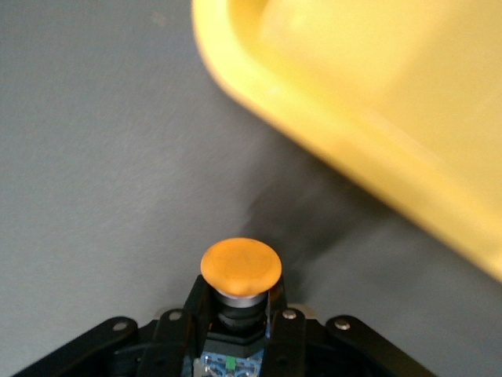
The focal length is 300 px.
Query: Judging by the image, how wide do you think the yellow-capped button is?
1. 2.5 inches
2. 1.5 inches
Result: 2.
